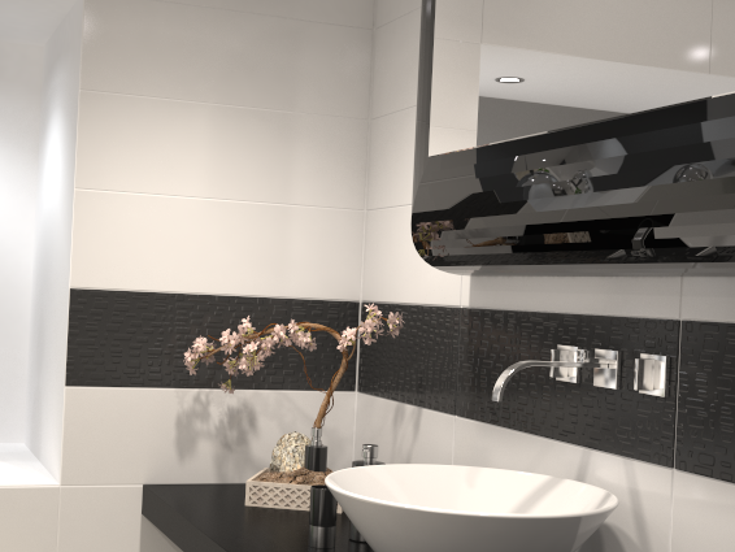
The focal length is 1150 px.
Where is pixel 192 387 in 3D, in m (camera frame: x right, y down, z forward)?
(-0.51, 0.33, 3.34)

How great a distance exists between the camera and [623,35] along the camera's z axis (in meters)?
1.95

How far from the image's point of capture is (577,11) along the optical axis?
2082 millimetres

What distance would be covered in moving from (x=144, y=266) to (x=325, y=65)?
83 centimetres

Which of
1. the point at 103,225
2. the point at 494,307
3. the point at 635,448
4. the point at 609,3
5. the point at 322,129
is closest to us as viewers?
the point at 609,3

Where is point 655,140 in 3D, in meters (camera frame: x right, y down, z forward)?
(0.46, -0.21, 1.87)

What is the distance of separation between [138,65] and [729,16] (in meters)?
1.97

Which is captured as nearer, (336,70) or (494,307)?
(494,307)

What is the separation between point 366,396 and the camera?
3.48m

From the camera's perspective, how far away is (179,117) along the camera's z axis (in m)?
3.33

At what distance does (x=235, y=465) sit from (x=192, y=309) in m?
0.48

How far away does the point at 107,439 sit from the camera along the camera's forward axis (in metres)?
3.24

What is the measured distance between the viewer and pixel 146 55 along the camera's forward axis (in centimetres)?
329

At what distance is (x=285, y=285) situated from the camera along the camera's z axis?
346 centimetres

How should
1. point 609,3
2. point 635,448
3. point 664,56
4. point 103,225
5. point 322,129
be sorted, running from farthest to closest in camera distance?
point 322,129, point 103,225, point 635,448, point 609,3, point 664,56

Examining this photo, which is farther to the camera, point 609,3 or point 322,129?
point 322,129

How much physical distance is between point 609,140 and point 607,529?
2.73 feet

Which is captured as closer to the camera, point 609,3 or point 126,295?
point 609,3

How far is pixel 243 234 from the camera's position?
3406 mm

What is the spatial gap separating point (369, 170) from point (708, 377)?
5.40 feet

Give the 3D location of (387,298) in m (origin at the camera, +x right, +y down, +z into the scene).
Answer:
(0.06, 0.06, 3.38)

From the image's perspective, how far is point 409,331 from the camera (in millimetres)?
3236

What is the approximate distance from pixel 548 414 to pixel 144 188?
4.52ft
